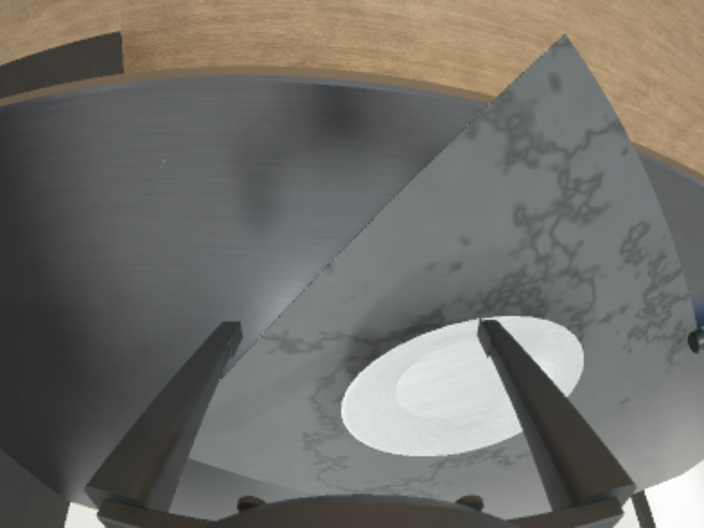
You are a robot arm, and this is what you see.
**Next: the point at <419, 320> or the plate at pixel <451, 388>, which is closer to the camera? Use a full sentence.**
The point at <419, 320> and the plate at pixel <451, 388> differ in depth, and the closer of them is the point at <419, 320>.

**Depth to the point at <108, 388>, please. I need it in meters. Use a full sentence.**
From the viewpoint of this photo, the point at <108, 388> is 0.230 m away.

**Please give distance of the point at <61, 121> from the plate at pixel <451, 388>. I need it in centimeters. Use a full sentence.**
The point at <61, 121> and the plate at pixel <451, 388> sit about 25.6 cm from each other.

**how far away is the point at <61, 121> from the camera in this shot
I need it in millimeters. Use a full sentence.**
In camera coordinates, the point at <61, 121> has a depth of 117 mm.

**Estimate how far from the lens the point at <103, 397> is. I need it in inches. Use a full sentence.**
The point at <103, 397> appears at a camera distance of 9.4 in.

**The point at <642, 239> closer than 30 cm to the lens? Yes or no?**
yes

